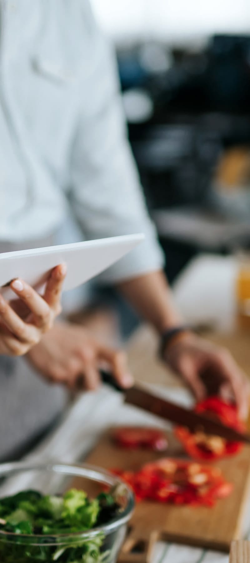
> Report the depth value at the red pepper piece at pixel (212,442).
1.2 m.
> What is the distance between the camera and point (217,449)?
1.2 m.
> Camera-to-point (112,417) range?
1.3 m.
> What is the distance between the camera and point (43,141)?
1.2 m.
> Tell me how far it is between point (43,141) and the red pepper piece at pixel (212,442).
0.4 m.
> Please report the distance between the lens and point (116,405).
1.4 m.
